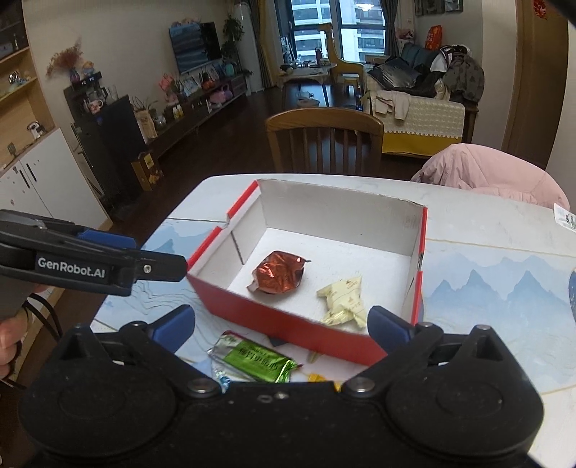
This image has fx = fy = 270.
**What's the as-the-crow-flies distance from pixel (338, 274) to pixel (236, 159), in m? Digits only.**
2.17

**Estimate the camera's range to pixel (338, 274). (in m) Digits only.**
0.41

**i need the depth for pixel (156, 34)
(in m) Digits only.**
2.15

